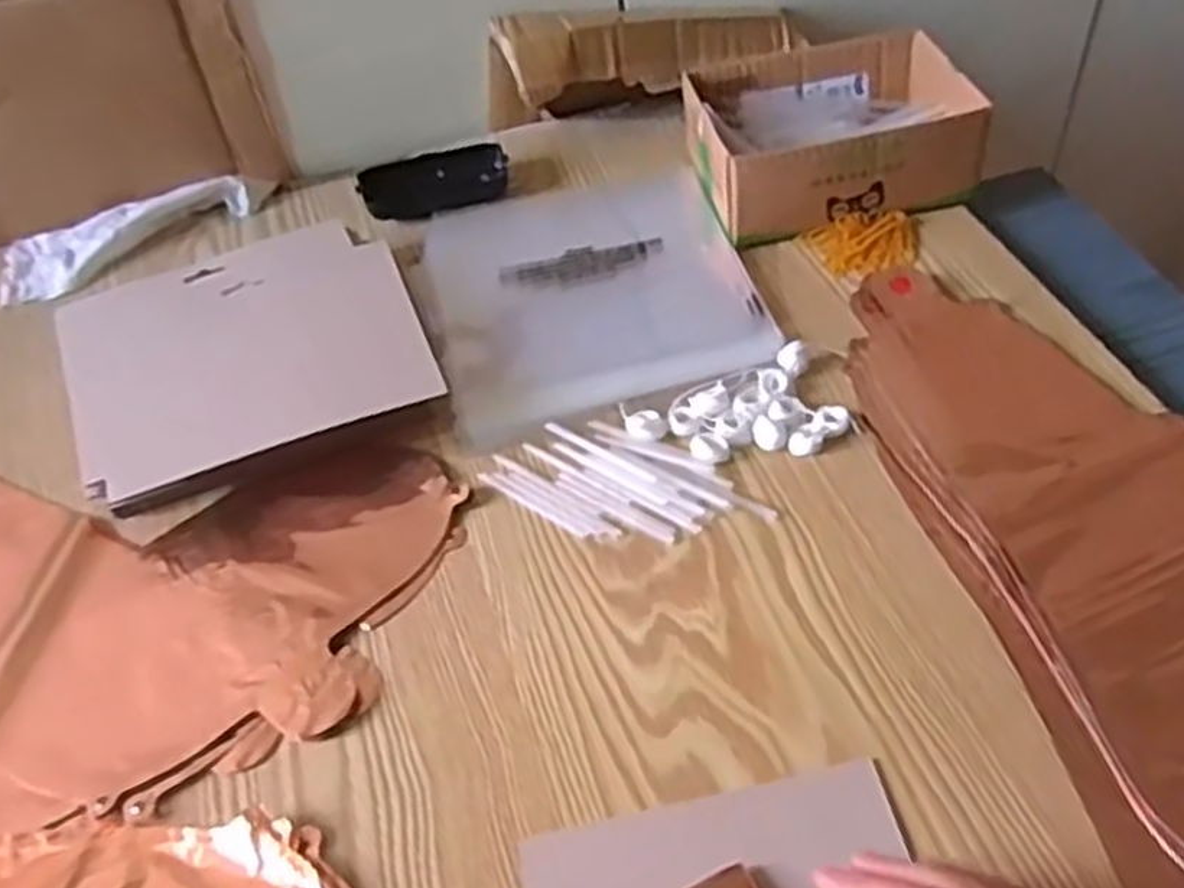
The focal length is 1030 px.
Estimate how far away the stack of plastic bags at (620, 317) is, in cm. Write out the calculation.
Opposite edges: (434, 345), (736, 251)
True span ~ 21.2 cm
Apparent span = sqrt((736 - 434)**2 + (345 - 251)**2) = 316 px
Distance = focal length * true span / apparent span = 1030 * 21.2 / 316 = 69.1 cm
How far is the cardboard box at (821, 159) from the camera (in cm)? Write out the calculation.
Opposite edges: (691, 164), (990, 101)
True span ~ 21.5 cm
Apparent span = sqrt((990 - 691)**2 + (164 - 101)**2) = 306 px
Distance = focal length * true span / apparent span = 1030 * 21.5 / 306 = 72.4 cm
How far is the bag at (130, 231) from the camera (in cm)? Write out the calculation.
Opposite edges: (0, 284), (271, 187)
True span ~ 21.1 cm
Apparent span = sqrt((271 - 0)**2 + (284 - 187)**2) = 288 px
Distance = focal length * true span / apparent span = 1030 * 21.1 / 288 = 75.5 cm
